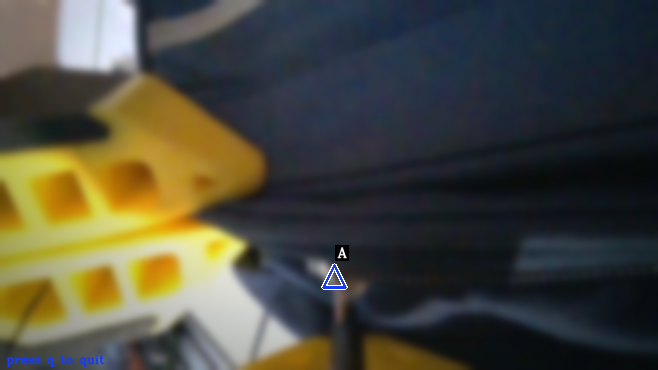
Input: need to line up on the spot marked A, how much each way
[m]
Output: left: 0.002 m, up: 0.019 m
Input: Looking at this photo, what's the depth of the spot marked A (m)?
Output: about 0.087 m
